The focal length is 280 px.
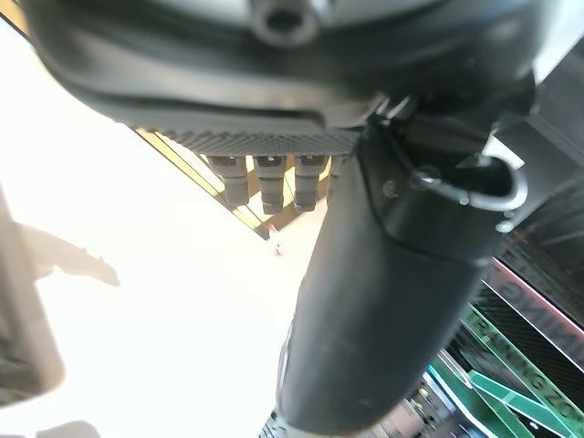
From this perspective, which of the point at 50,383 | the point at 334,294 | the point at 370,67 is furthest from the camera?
the point at 50,383

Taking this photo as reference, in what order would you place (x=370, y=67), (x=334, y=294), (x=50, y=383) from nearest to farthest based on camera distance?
(x=370, y=67), (x=334, y=294), (x=50, y=383)

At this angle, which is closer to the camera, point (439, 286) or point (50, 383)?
point (439, 286)

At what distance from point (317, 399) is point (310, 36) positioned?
0.09m

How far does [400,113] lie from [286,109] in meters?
0.02

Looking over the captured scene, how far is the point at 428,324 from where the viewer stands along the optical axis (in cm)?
6.3

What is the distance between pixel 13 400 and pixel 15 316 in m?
0.04

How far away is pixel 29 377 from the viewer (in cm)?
11.3

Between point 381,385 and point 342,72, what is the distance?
0.245 ft

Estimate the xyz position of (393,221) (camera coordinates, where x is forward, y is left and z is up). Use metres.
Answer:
(0.053, -0.016, 0.002)

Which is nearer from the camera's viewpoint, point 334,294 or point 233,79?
point 233,79

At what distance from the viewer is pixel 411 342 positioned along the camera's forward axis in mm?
66

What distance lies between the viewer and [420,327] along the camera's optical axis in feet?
0.21

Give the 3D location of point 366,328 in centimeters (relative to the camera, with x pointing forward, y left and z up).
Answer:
(6.6, -1.4, -2.3)

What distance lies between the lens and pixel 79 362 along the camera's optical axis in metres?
0.13

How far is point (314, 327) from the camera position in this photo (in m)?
0.07

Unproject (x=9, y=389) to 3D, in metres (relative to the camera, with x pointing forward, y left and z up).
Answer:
(0.106, 0.116, -0.062)

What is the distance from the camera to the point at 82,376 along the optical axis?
0.417 ft

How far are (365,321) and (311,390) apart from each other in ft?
0.11

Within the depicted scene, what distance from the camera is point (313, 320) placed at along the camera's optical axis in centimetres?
7.4

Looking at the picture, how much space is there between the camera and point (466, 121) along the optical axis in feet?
0.17

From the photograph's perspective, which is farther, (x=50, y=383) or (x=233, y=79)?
(x=50, y=383)
